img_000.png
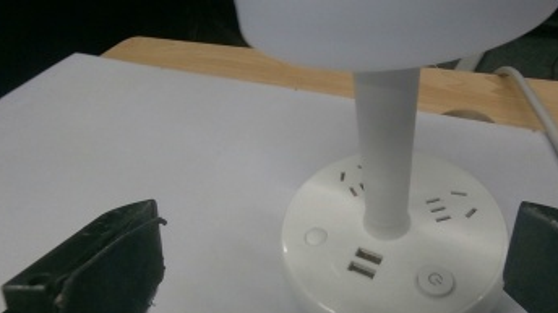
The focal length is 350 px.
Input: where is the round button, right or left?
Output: right
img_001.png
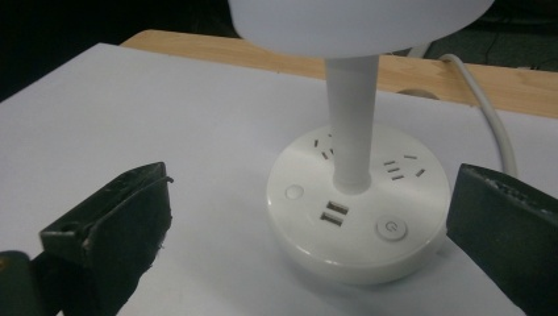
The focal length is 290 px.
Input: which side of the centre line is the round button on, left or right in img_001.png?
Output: right
